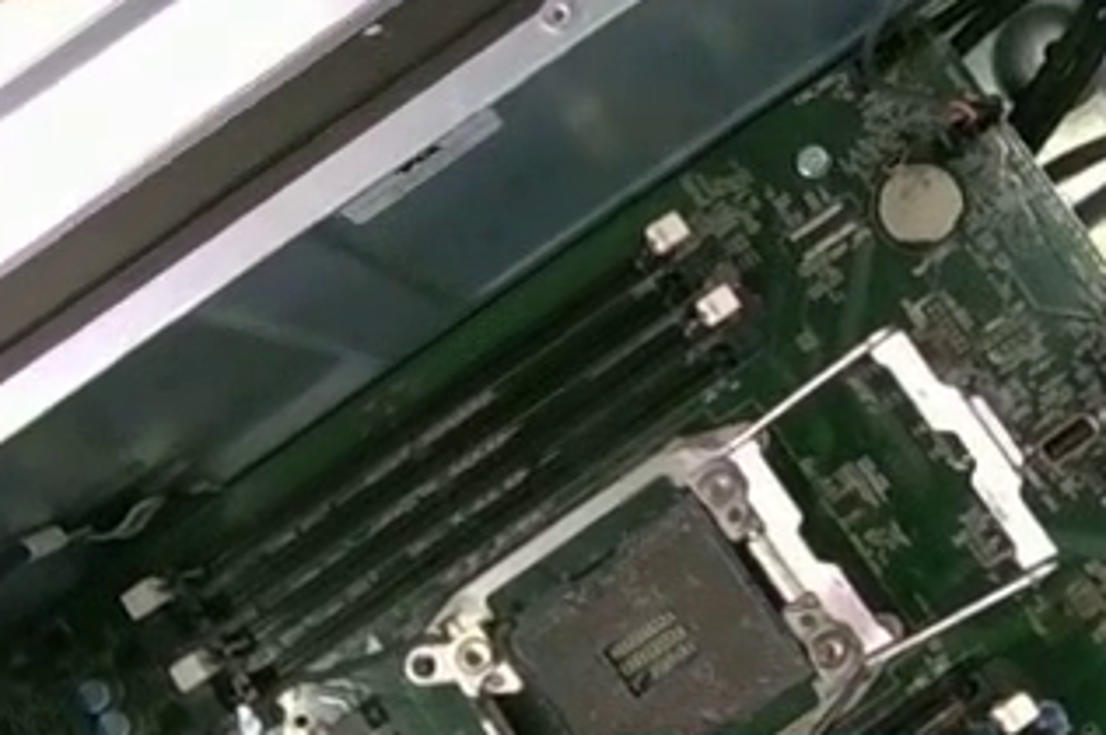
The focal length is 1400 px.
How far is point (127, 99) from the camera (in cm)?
36.2
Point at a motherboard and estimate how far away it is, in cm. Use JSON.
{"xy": [827, 449], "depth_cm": 33.3}
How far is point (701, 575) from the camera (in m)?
0.329
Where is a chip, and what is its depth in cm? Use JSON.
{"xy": [666, 642], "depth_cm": 32.8}
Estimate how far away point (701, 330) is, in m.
0.330
